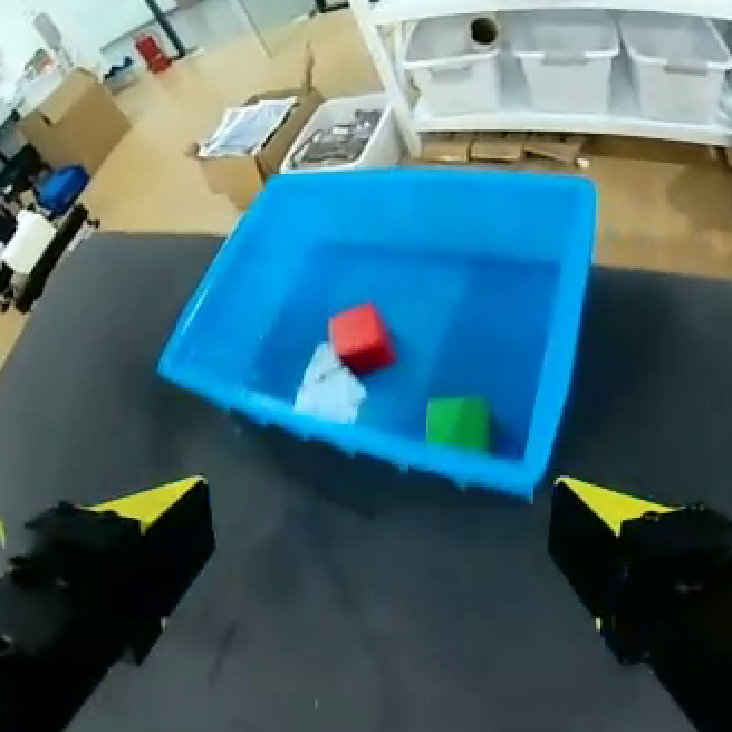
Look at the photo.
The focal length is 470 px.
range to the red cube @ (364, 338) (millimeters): 272
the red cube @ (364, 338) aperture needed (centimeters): 3.4
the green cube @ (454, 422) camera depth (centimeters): 24.5
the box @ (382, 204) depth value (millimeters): 311
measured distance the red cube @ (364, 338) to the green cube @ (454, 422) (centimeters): 7.1
